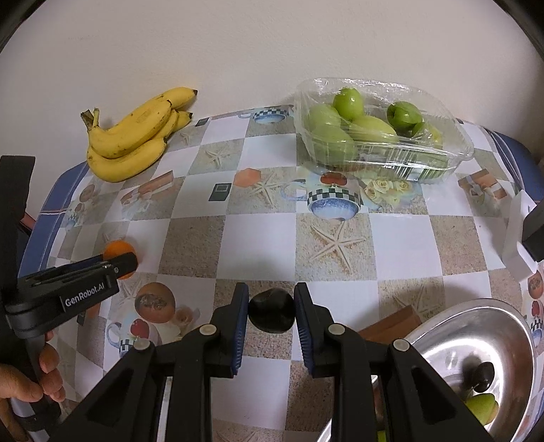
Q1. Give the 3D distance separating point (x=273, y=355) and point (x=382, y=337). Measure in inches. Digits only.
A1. 3.3

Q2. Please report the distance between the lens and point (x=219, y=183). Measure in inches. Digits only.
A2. 9.1

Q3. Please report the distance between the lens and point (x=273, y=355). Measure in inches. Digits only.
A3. 5.4

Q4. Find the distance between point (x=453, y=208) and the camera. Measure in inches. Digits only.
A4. 6.7

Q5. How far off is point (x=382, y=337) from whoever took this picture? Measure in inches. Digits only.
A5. 5.1

